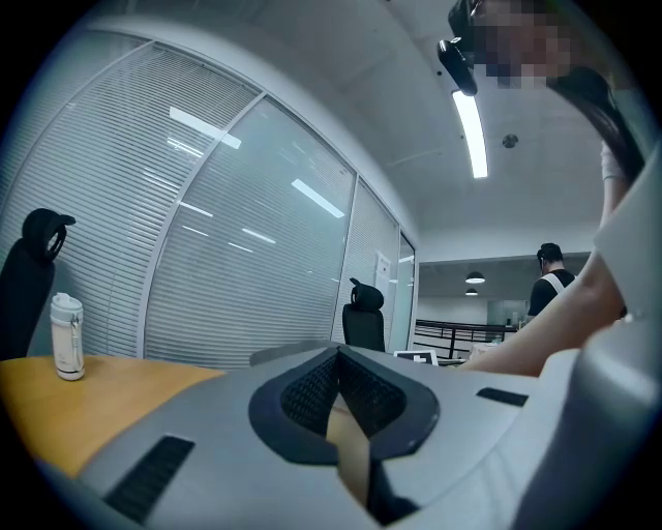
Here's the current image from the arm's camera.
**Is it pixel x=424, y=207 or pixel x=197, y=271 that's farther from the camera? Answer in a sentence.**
In terms of distance to the camera, between pixel x=424, y=207 and pixel x=197, y=271 the larger belongs to pixel x=424, y=207.

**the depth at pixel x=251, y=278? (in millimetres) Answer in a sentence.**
The camera's distance to pixel x=251, y=278 comes out to 716 millimetres.

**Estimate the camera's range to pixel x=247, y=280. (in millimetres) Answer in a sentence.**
The z-distance from the camera to pixel x=247, y=280 is 703 millimetres.

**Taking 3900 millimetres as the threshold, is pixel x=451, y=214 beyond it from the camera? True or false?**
False.

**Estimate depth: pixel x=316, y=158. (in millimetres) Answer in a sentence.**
By my estimate, pixel x=316, y=158 is 1057 millimetres from the camera.

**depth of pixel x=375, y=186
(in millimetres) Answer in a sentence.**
The depth of pixel x=375, y=186 is 1697 millimetres.

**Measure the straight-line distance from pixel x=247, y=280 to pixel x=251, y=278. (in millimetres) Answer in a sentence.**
A string stretched from pixel x=247, y=280 to pixel x=251, y=278 would measure 21 millimetres.

